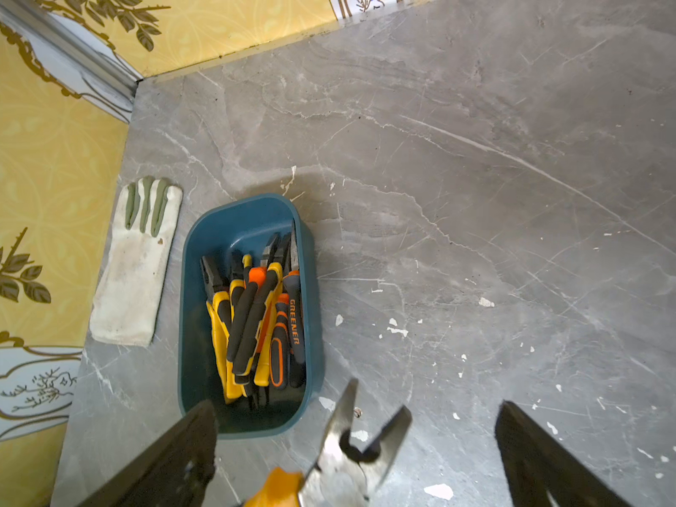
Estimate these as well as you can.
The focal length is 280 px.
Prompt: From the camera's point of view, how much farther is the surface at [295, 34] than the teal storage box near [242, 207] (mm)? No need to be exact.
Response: Approx. 129 mm.

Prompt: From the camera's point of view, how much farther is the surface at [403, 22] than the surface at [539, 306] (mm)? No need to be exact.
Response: Approx. 136 mm.

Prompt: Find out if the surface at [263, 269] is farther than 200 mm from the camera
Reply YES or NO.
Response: YES.

